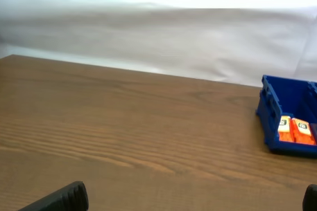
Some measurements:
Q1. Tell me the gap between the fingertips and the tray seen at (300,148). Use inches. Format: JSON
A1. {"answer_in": 12.8}

